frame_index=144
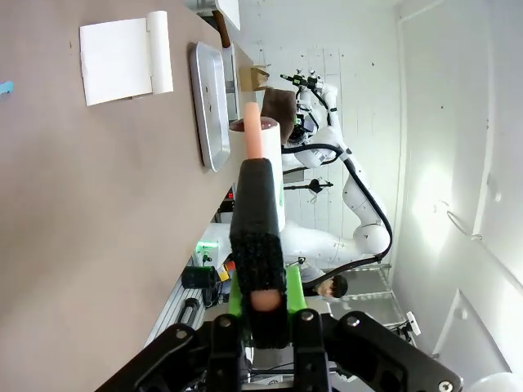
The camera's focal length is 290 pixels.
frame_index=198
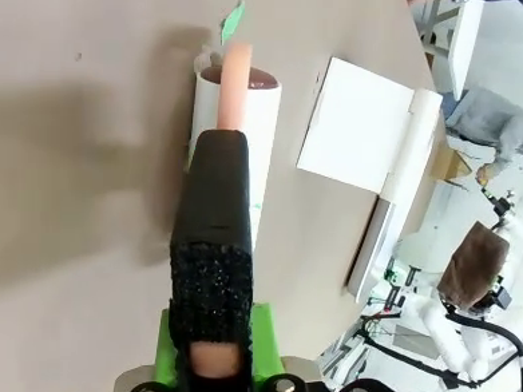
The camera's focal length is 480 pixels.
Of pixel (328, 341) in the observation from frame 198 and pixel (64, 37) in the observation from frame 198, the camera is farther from pixel (328, 341) in the observation from frame 198.
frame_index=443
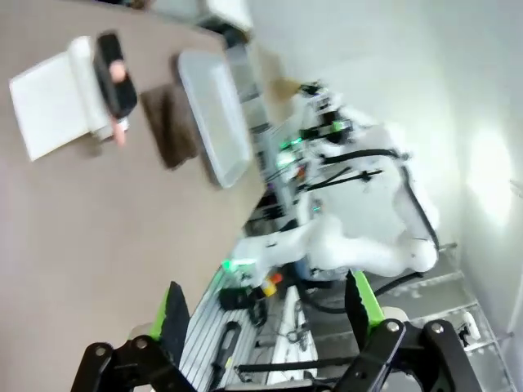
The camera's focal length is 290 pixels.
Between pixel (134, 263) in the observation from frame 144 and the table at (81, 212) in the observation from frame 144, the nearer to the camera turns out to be the table at (81, 212) in the observation from frame 144.
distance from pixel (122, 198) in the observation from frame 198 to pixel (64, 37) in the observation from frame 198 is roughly 9.1cm
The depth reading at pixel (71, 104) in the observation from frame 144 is 26.4cm.
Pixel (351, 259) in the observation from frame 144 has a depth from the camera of 106.5cm.
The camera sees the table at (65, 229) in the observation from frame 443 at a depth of 30.3cm.
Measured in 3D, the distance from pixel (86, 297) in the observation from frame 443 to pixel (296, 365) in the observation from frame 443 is 56.2cm.
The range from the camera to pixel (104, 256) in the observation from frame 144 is 33.2cm.
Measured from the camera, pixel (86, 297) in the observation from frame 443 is 31.2cm away.
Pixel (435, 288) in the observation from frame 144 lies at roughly 282.4cm from the camera.
